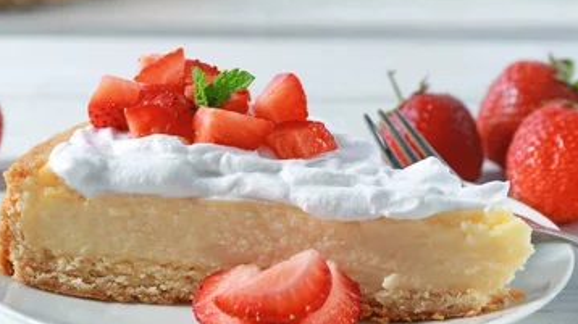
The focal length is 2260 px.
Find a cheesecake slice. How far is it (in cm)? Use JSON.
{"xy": [259, 221], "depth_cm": 54.0}
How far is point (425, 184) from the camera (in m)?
0.54
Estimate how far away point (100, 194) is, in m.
0.55
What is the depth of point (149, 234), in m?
0.55
